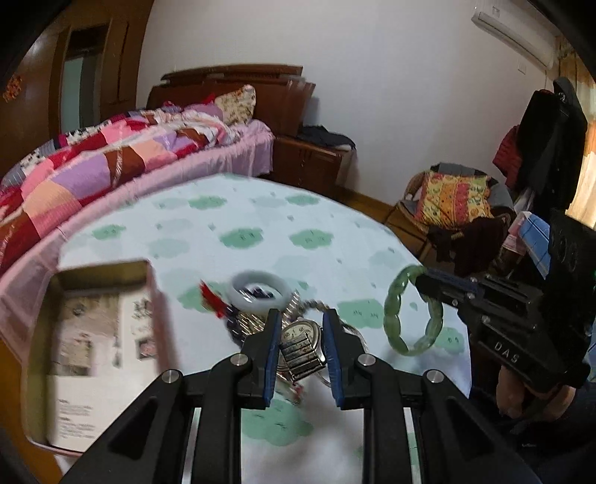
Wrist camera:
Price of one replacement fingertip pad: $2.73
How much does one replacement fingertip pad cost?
One replacement fingertip pad costs $2.73.
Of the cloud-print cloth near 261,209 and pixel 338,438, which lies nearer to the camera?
pixel 338,438
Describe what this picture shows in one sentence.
Robot grippers reach over a cloth-covered table holding a pile of jewellery and a rectangular tray, in a bedroom with a bed and a chair behind.
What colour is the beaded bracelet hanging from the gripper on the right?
The beaded bracelet is green.
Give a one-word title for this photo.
Jewellery
